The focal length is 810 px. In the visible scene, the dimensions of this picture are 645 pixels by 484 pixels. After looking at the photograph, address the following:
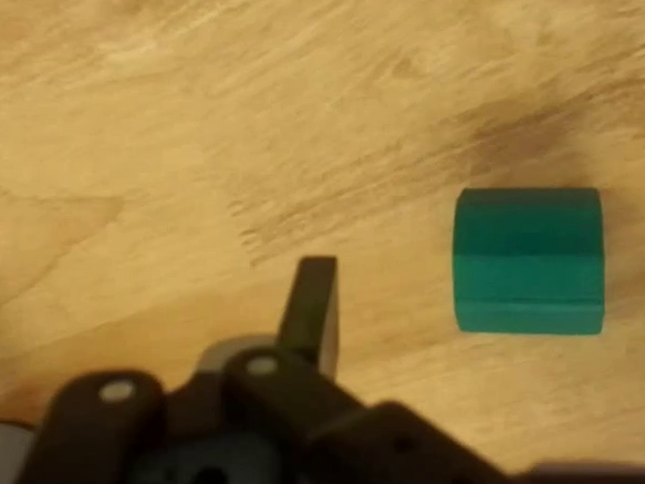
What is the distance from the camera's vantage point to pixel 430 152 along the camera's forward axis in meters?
0.24

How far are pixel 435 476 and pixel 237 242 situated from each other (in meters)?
0.18

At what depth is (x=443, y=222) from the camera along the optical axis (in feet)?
0.80

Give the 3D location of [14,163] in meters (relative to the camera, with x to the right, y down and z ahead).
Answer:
(-0.101, -0.026, 0.278)

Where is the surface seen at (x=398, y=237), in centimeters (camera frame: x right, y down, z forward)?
(2.4, -0.1, 24.8)

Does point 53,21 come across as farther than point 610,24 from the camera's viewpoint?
Yes

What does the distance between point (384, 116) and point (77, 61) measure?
99 millimetres

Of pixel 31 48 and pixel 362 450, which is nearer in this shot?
pixel 362 450

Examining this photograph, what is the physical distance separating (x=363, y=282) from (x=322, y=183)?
0.03 metres

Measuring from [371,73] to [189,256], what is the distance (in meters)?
0.09

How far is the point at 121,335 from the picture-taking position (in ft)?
0.94

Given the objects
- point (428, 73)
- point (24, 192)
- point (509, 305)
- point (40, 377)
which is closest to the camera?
point (509, 305)

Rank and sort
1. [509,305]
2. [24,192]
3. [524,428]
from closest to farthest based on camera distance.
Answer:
[509,305]
[524,428]
[24,192]

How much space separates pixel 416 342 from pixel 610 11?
115 millimetres

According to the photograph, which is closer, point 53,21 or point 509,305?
point 509,305

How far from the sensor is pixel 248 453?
115 mm

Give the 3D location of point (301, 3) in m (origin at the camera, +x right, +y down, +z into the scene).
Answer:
(-0.006, -0.069, 0.235)

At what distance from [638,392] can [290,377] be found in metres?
0.16

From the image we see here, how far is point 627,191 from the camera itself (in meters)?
0.22

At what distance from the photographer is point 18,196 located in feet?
0.92

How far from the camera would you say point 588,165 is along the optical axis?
225 mm

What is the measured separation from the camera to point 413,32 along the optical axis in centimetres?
22.8

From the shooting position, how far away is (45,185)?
277 mm
